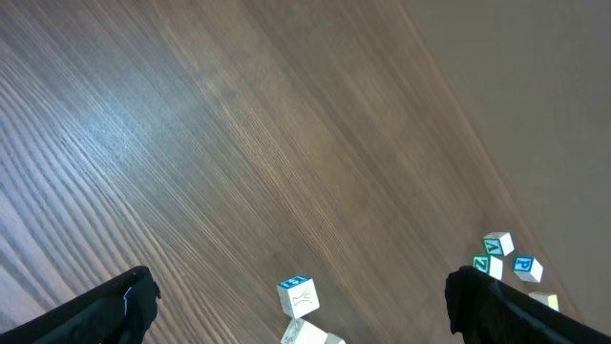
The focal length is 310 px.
Camera-to-point <342, 70> range? A rough figure will do. Answer: 42 cm.
What is the Euclidean distance between point <190, 189> and point <299, 57>? A rough figure will do. Answer: 21 cm.
I want to know how far point <457, 324> is from the camera. A rough figure will do. Answer: 10 cm.
Give an estimate of the distance between point <342, 70> and point <457, 324>. A rough figure will do. Answer: 38 cm.
Tell me the distance between point <45, 103> and point <533, 251>. A rough figure will do. Answer: 74 cm.
Distance of point <190, 189> from the lens? A rough figure will do. Answer: 30 cm.
Is point <299, 57> nearer to the camera than point <533, 251>, or the other way round? Answer: Point <299, 57>.
Camera distance of point <45, 103>? A rough figure will do. Answer: 26 cm.
